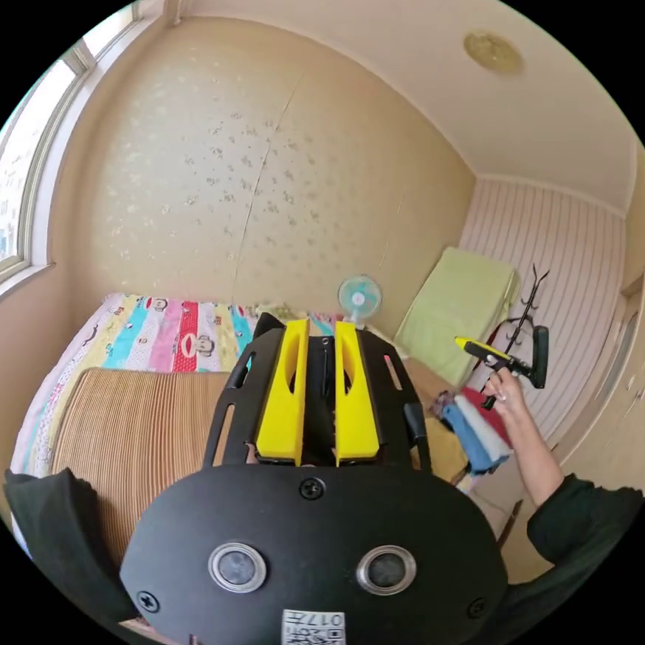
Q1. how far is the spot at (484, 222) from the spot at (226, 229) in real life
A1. 3.21 metres

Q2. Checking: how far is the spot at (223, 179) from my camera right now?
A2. 1.16 metres

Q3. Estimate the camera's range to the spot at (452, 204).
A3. 2.16 metres

